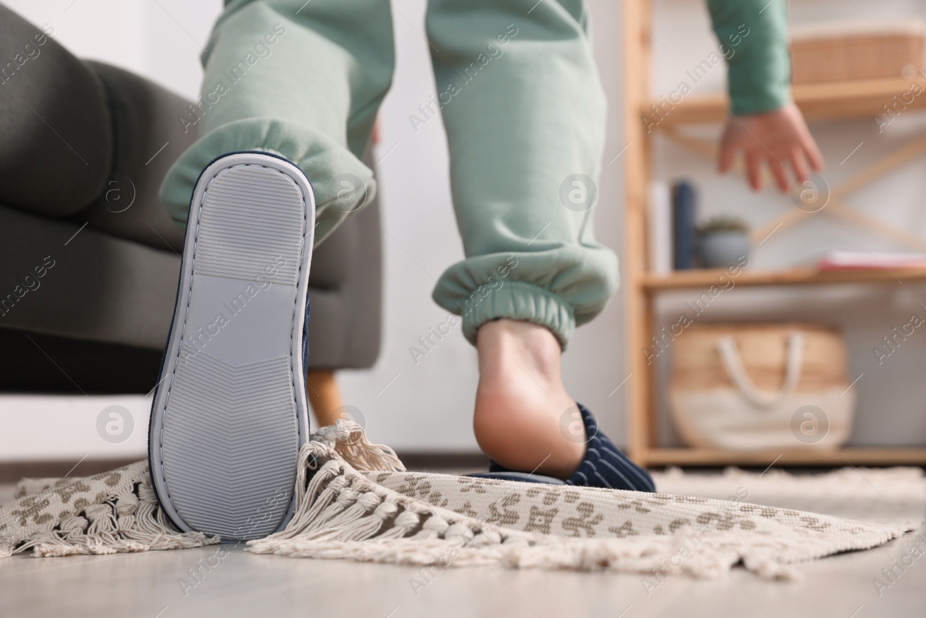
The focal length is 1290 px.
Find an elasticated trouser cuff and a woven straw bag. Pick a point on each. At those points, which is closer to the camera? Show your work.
Elasticated trouser cuff: at (518, 309), depth ≈ 98.0 cm
Woven straw bag: at (761, 386), depth ≈ 226.4 cm
Comparison: 98.0 < 226.4
Closer to the camera: elasticated trouser cuff
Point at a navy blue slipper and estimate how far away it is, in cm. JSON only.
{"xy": [592, 464], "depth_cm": 95.7}
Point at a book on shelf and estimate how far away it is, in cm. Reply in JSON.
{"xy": [683, 225], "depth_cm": 246.5}
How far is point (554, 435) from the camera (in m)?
0.947
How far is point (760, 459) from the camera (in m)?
2.264
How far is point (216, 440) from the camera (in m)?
0.873
